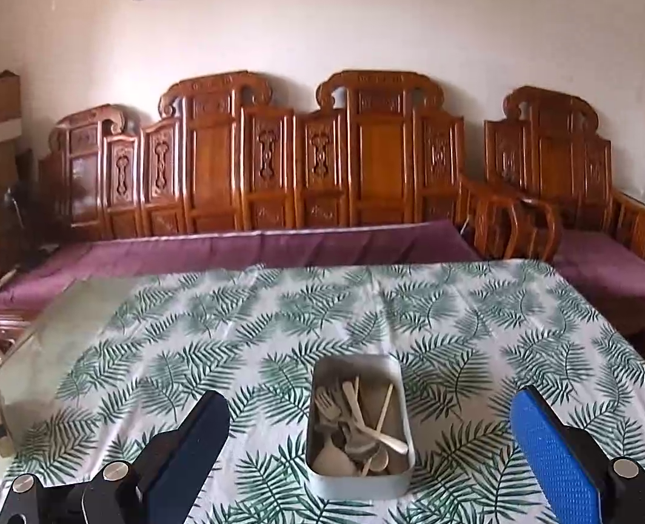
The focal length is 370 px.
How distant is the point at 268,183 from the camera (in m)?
1.490

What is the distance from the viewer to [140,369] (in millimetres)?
582

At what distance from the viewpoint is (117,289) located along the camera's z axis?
2.816 ft

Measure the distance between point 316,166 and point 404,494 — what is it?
1.292 m

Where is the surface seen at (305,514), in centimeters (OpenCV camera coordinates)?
(-2.8, 27.6, 34.3)

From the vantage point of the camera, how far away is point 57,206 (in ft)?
5.079

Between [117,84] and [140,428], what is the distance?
160.3 cm

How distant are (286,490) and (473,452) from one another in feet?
0.783

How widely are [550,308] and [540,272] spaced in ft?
0.612

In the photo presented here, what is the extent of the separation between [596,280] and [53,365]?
1.471 m

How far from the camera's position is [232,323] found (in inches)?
27.79

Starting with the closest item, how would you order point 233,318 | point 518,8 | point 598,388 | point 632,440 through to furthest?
point 632,440 < point 598,388 < point 233,318 < point 518,8

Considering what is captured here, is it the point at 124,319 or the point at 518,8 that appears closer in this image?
the point at 124,319

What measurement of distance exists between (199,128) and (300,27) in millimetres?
592

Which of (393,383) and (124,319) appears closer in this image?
(393,383)

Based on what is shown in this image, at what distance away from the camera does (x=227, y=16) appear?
1.310m

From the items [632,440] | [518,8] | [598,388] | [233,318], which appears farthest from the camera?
[518,8]

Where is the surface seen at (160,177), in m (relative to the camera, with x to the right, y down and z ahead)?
(-0.718, -0.377, 1.505)

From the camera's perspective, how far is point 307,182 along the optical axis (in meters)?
1.482

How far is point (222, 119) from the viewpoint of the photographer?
4.735ft

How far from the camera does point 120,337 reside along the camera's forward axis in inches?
26.40

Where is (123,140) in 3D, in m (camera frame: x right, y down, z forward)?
(-0.927, -0.566, 1.481)

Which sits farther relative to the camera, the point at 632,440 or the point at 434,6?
the point at 434,6
